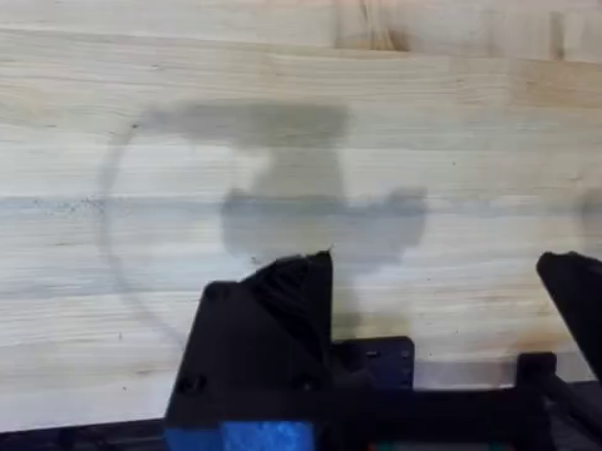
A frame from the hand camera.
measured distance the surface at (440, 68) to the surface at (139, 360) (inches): 16
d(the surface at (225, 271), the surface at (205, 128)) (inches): 5
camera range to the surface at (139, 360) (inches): 18
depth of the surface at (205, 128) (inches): 17
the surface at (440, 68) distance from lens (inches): 17
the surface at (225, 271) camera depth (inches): 18
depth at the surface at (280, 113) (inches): 17
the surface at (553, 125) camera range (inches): 18
